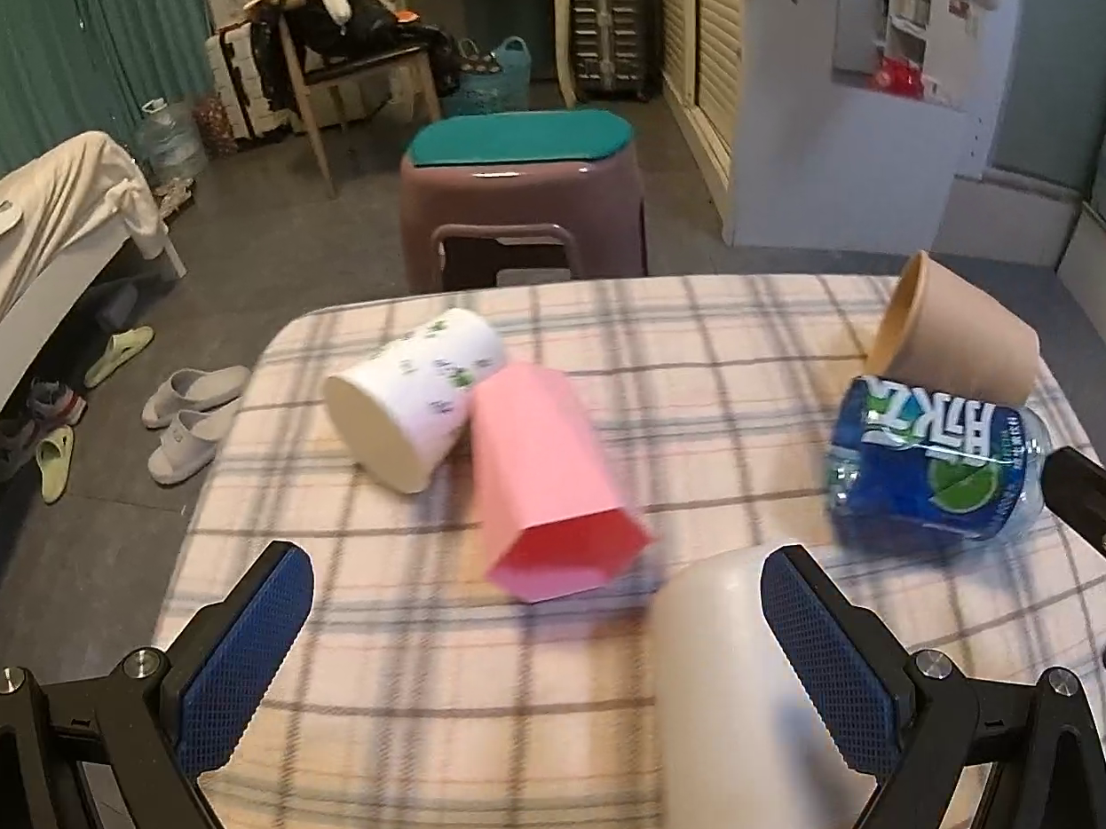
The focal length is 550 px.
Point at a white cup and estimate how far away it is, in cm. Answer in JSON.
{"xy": [400, 407], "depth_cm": 23.5}
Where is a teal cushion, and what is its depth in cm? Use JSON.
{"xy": [533, 135], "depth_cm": 69.3}
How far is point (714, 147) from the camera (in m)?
1.425
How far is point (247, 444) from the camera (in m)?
0.308
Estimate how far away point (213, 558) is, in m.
0.255
